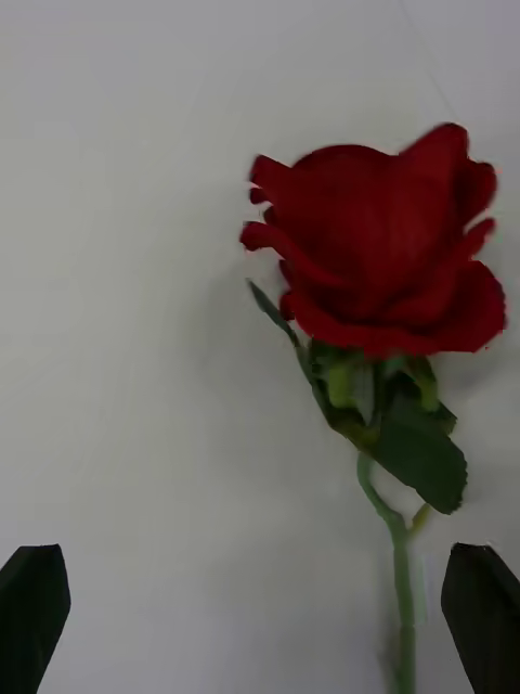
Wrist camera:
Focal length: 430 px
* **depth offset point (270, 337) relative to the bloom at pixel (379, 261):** 58mm.
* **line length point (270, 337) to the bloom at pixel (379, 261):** 70mm.
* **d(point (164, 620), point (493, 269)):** 208mm.
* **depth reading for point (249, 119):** 195mm.
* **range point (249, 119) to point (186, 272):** 77mm.
